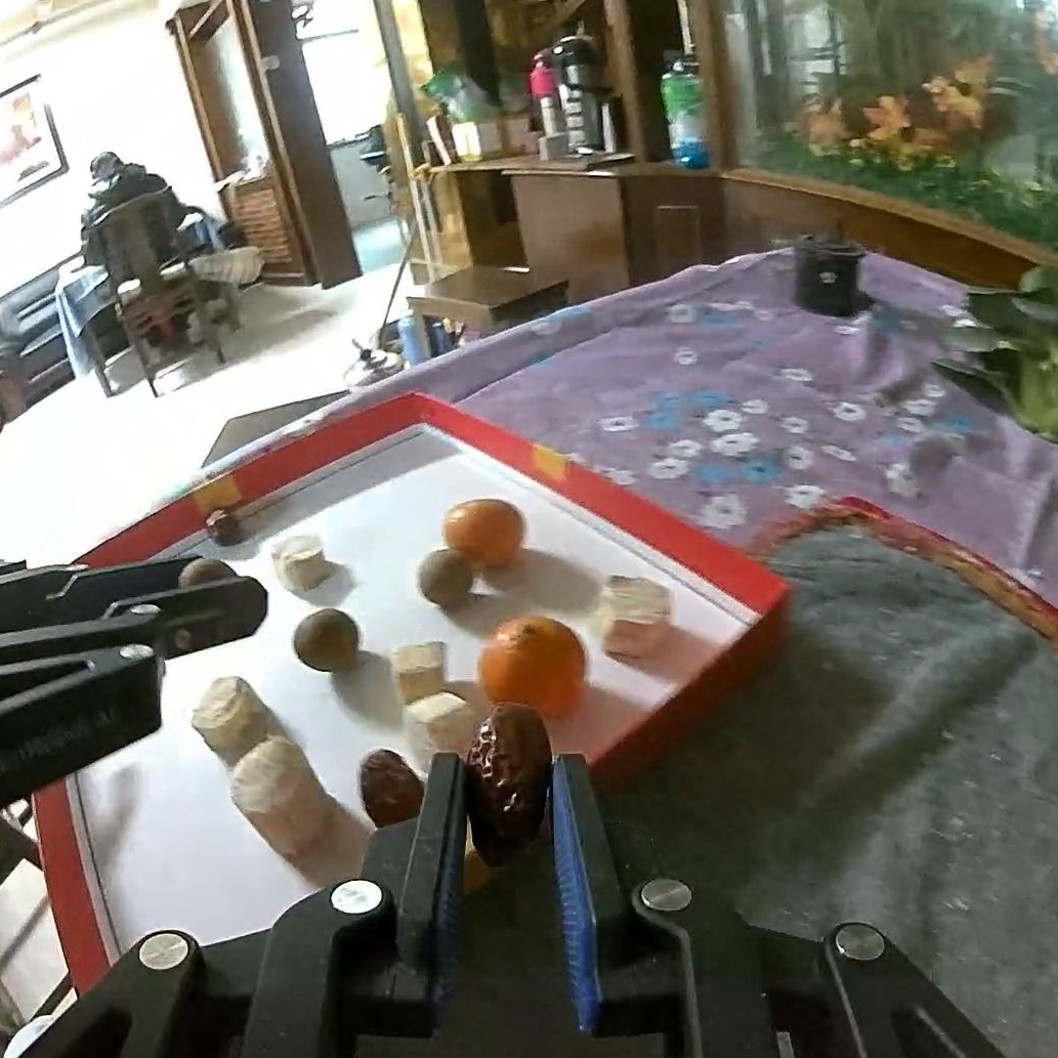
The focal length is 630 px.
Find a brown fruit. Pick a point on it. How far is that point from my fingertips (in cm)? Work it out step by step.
Where the fingertips would meet: at (501, 789), depth ≈ 12.9 cm
Brown fruit: at (509, 758), depth ≈ 11.6 cm
Forward = object depth - fingertip depth = 11.6 - 12.9 = -1.3 cm
Right of the fingertips ≈ 0.1 cm
Down from the fingertips ≈ -1.0 cm
Straight-line distance = √(forward² + right² + down²) = √((-1.3)² + 0.1² + (-1.0)²) = 1.6 cm
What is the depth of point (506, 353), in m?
0.431
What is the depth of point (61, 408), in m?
2.966
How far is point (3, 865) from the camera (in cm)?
66.6
